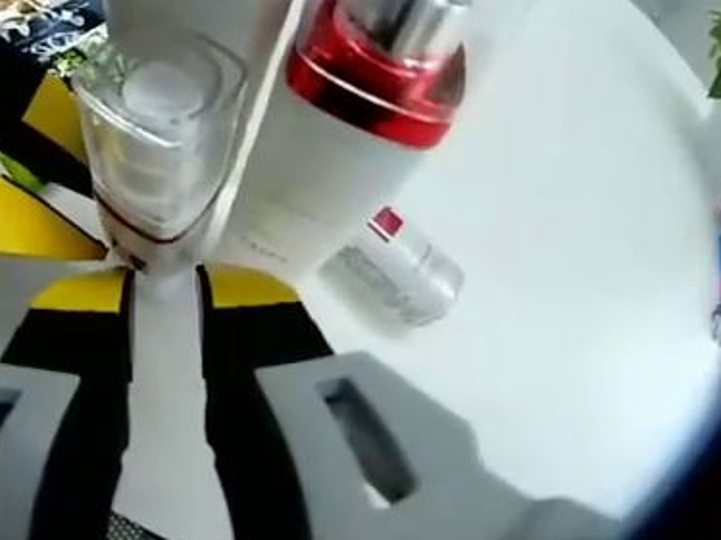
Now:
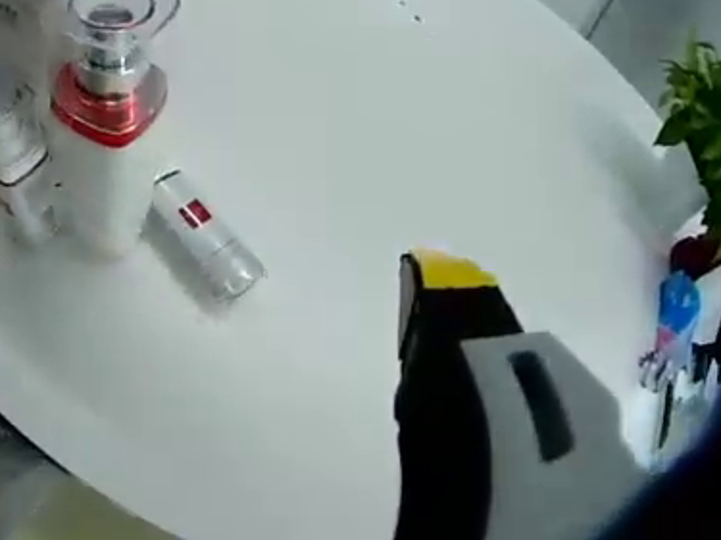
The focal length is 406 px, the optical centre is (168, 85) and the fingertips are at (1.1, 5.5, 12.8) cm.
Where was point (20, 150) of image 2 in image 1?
[199, 178]
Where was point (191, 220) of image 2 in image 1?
[380, 233]
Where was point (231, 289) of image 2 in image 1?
[434, 311]
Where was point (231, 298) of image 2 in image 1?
[428, 322]
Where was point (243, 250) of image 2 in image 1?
[444, 262]
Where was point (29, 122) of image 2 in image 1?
[229, 122]
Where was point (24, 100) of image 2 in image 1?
[228, 80]
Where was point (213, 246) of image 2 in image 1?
[409, 262]
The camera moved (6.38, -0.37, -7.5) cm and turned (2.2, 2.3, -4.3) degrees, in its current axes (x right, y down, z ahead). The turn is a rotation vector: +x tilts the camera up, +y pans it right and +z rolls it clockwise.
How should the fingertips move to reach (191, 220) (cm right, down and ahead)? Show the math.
Same point in image 1: (380, 233)
Lens distortion: too large to triangulate
Depth ≈ 21.8 cm
Right of the camera ≈ 1.3 cm
Down from the camera ≈ 7.5 cm
From the fingertips = (right, down, depth) - fingertips = (1.3, 7.5, 21.8) - (1.1, 5.5, 12.8) = (0.2, 2.0, 9.0) cm
Would closing now pinch that exact spot? no
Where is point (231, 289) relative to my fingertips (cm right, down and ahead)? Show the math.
Same point in image 1: (434, 311)
Lens distortion: too large to triangulate
Depth ≈ 19.7 cm
Right of the camera ≈ 3.4 cm
Down from the camera ≈ 11.0 cm
From the fingertips = (right, down, depth) - fingertips = (3.4, 11.0, 19.7) - (1.1, 5.5, 12.8) = (2.3, 5.5, 6.9) cm
Would closing now pinch that exact spot? no
